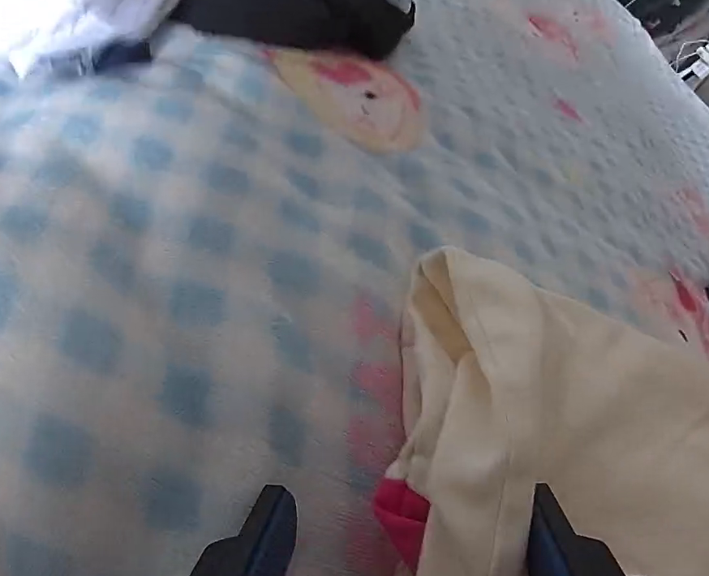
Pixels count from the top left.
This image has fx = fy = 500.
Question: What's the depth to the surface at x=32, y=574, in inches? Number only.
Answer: 4.1

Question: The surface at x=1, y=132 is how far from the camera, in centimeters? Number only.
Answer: 18.4

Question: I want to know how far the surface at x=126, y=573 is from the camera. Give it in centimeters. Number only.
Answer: 11.9

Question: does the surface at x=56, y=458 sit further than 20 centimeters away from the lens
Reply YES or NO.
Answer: NO

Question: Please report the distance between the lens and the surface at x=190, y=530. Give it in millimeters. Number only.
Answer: 136

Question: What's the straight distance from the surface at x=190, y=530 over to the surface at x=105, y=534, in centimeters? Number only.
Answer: 2.8

